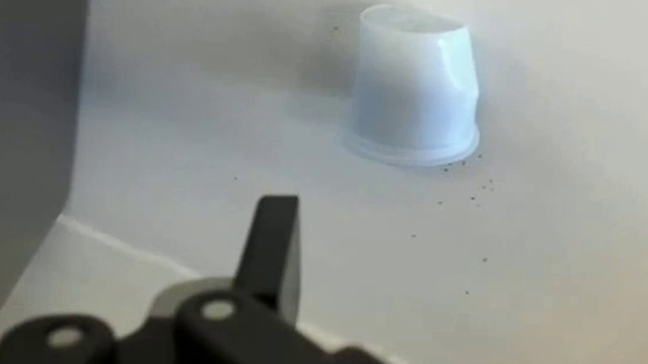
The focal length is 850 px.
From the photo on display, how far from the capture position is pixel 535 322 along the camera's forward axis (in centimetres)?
39.5

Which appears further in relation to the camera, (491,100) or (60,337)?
(491,100)

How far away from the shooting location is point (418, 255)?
0.38m

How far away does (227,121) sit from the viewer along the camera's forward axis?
348 mm

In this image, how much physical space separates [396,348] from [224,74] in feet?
0.55

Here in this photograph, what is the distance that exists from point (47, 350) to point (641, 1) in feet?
0.81

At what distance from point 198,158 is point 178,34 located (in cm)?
5.9

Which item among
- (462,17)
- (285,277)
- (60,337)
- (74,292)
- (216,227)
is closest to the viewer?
(60,337)

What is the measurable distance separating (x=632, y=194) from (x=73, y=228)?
247 millimetres

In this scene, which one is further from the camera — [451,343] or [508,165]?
[451,343]

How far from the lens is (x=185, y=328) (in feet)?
0.37

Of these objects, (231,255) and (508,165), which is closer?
(508,165)

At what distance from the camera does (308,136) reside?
13.67 inches

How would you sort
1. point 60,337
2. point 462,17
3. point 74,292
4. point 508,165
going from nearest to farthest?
point 60,337 → point 462,17 → point 508,165 → point 74,292

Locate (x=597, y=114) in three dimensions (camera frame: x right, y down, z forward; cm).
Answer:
(10.5, -2.6, 32.2)

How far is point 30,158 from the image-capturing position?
30.9cm

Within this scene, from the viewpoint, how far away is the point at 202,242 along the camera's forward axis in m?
0.39

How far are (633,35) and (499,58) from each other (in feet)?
0.16

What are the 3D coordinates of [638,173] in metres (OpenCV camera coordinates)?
(0.126, -0.004, 0.336)

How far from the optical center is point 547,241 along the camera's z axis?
0.36 meters

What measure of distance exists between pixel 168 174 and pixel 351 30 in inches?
4.28

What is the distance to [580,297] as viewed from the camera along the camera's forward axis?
382mm

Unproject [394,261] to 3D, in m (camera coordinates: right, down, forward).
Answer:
(0.032, 0.036, 0.384)
